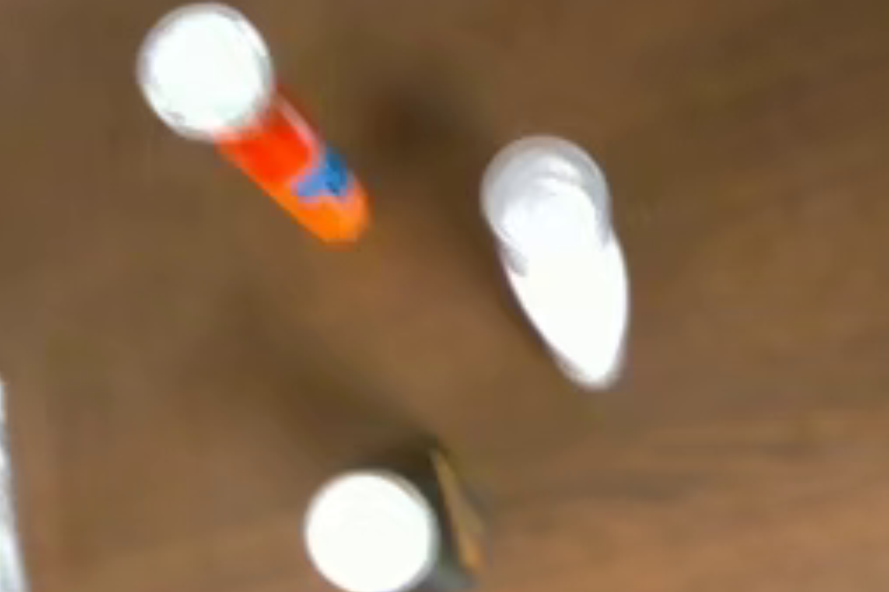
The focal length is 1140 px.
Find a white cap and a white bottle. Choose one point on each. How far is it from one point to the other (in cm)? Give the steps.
White cap: pixel (372, 523), depth ≈ 29.2 cm
White bottle: pixel (544, 194), depth ≈ 28.8 cm
Offset in the image plane ≈ 9.5 cm
Depth offset = 29.2 - 28.8 = 0.4 cm
Distance = sqrt(offset in the image plane^2 + depth offset^2) = sqrt(9.5^2 + 0.4^2) = 9.5 cm
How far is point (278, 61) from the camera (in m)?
0.45
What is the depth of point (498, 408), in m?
0.41
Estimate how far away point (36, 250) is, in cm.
44.3
